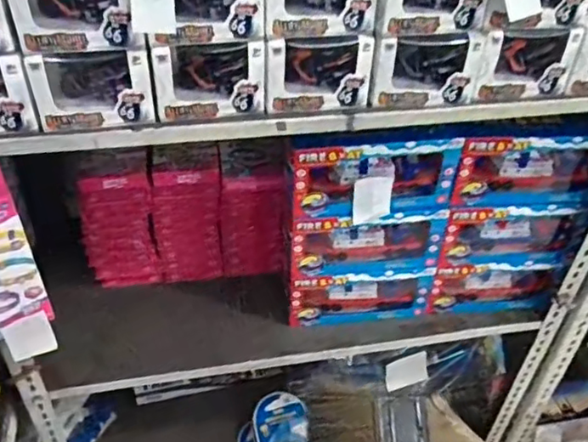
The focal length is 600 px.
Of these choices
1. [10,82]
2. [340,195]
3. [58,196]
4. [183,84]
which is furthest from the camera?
[58,196]

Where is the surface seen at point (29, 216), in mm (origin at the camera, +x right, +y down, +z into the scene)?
(-527, -9, 1186)

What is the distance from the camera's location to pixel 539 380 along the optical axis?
1.189 meters

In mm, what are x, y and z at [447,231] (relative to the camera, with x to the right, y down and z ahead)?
(240, 17, 930)

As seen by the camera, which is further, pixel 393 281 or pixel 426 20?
pixel 393 281

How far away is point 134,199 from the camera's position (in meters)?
1.018

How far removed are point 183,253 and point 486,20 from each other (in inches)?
26.59

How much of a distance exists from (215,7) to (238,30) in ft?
0.105

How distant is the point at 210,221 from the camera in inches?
42.12

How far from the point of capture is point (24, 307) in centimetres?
76.1

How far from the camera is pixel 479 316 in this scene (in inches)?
42.36

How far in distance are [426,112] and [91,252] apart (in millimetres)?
683

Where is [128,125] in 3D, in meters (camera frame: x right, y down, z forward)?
(-0.182, -0.105, 0.655)

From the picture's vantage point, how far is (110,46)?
1.969 feet

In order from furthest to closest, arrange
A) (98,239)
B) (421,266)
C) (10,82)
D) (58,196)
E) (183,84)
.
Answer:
(58,196), (98,239), (421,266), (183,84), (10,82)

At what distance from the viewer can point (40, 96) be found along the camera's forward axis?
0.619 m

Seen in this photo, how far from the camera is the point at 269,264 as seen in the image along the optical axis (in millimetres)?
1137

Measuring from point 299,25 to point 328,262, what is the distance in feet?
1.370

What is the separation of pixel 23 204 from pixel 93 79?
0.646 metres

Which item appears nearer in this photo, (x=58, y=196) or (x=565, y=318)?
(x=565, y=318)

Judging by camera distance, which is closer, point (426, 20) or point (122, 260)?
point (426, 20)

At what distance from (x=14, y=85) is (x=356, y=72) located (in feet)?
1.194

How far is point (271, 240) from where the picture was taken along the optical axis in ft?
3.631
